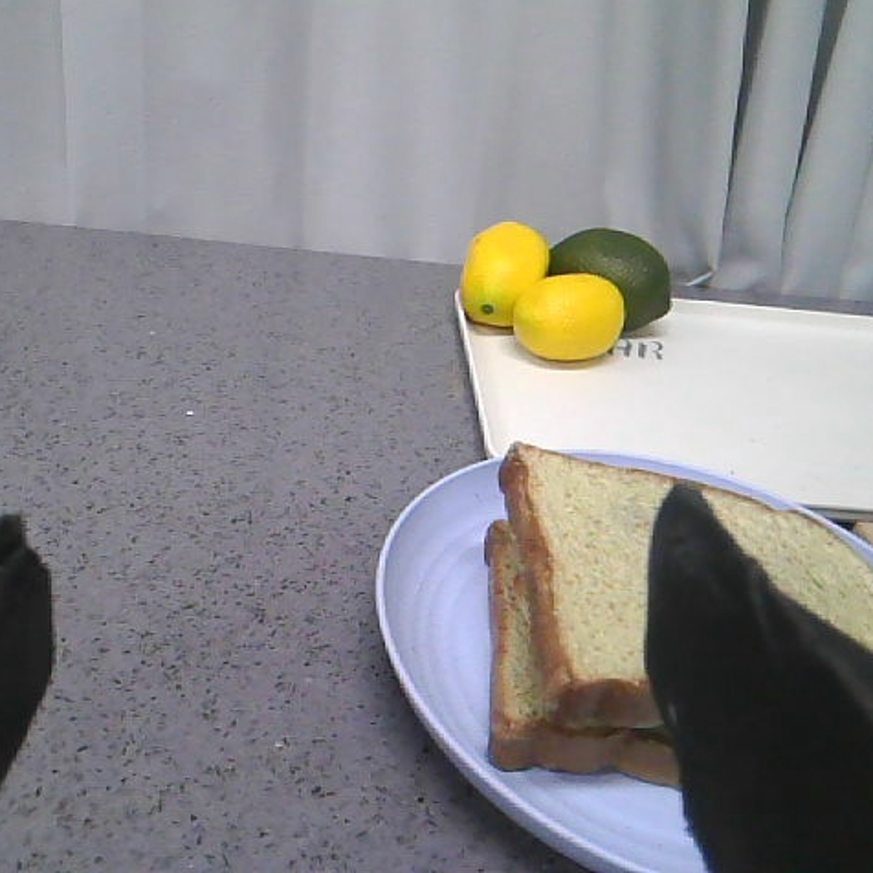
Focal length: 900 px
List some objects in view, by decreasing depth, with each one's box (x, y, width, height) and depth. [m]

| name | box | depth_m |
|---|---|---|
| yellow lemon | [460, 222, 90, 104] | 0.597 |
| yellow lemon | [514, 273, 111, 88] | 0.558 |
| bread slice | [486, 521, 193, 264] | 0.292 |

